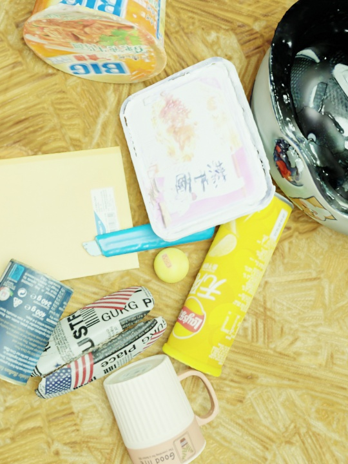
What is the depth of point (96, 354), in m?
0.621
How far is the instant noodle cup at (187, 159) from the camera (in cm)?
64.5
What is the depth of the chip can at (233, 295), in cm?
67.1
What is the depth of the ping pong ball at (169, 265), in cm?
67.7
